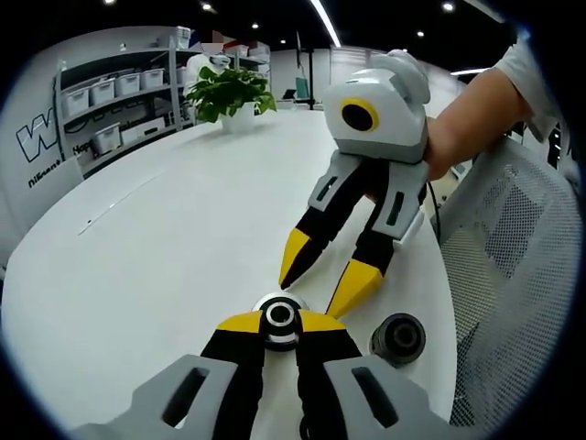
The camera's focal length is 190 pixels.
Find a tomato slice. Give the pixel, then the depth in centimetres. Not visible
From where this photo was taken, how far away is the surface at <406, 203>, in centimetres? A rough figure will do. 11 cm
